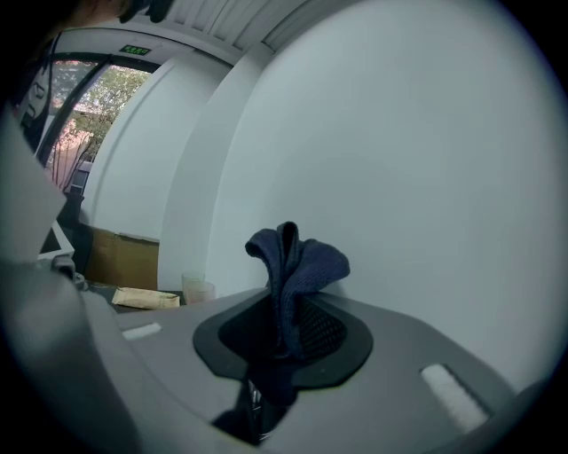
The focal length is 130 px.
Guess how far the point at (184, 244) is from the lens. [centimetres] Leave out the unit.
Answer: 45.2
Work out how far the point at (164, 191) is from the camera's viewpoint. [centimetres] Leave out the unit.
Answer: 40.8
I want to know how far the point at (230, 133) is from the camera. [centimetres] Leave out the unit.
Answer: 57.3
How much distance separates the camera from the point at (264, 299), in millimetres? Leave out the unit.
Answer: 87
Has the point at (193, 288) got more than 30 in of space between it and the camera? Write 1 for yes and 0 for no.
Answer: 0
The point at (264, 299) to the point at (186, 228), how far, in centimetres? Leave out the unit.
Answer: 53.0
